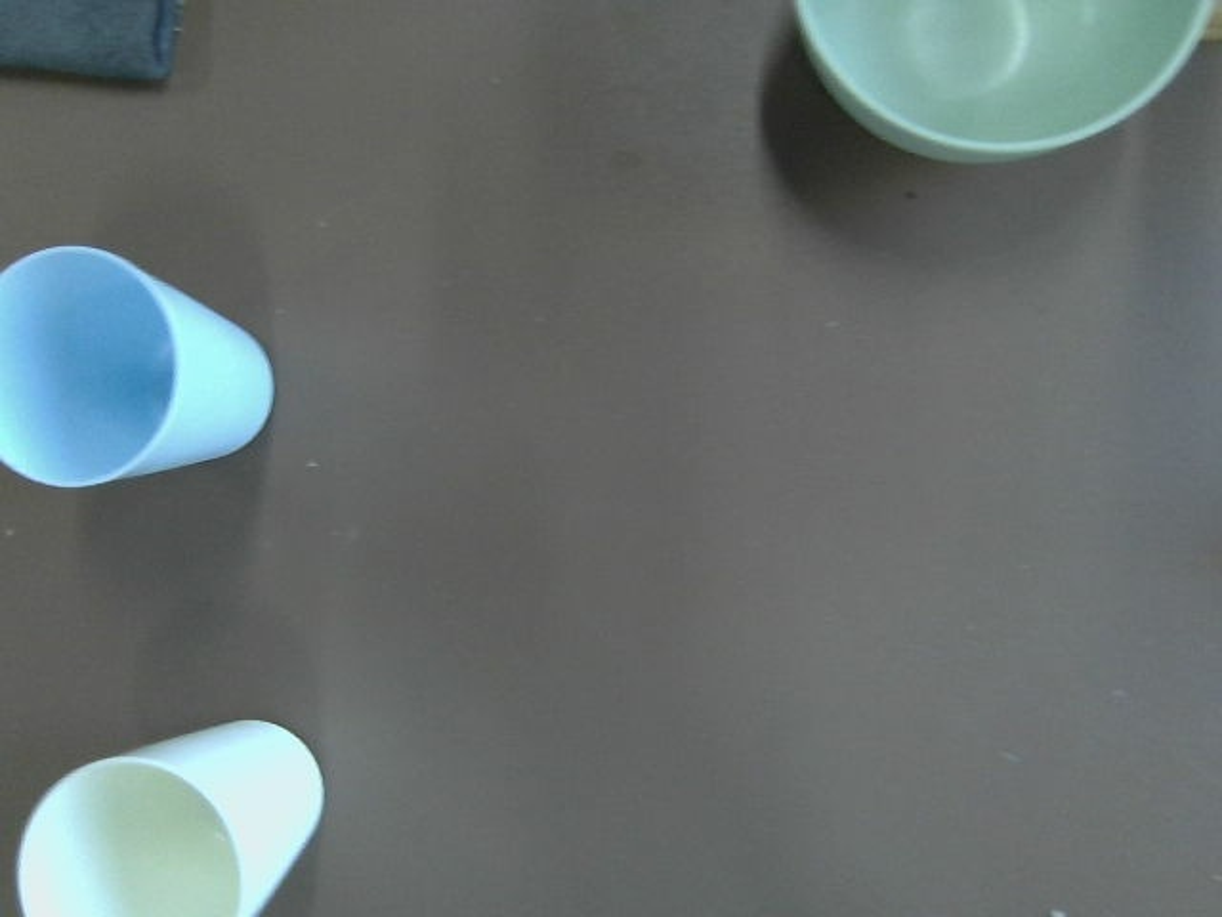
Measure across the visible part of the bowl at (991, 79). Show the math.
Actual size ≈ 10.8 cm
Opposite edges: (821, 81), (1171, 81)
Size in pixels = 1171 − 821 = 350 px
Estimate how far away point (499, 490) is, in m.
0.350
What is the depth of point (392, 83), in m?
0.358
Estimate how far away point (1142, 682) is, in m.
0.326
